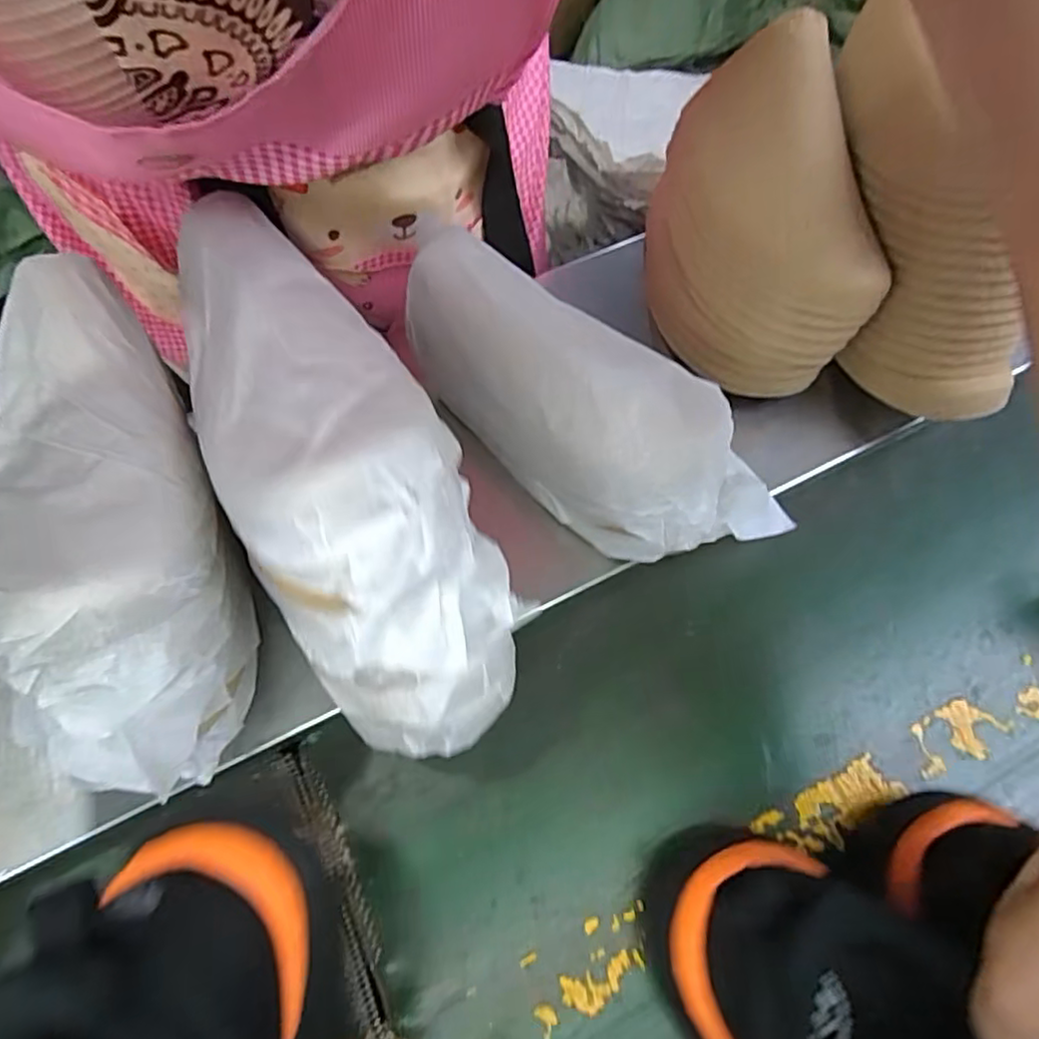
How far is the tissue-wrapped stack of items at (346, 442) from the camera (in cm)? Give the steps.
Endpoints: (207, 195), (468, 744)
Actual size ~ 26.8 cm
Apparent size = sqrt((468 - 207)**2 + (744 - 195)**2) = 608 px
Focal length ~ 640 px
Depth = focal length * actual size / apparent size = 640 * 26.8 / 608 = 28.2 cm
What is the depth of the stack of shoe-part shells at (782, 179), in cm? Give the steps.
Endpoints: (720, 66), (802, 391)
Actual size ~ 20.9 cm
Apparent size = sqrt((802 - 720)**2 + (391 - 66)**2) = 335 px
Depth = focal length * actual size / apparent size = 640 * 20.9 / 335 = 39.9 cm
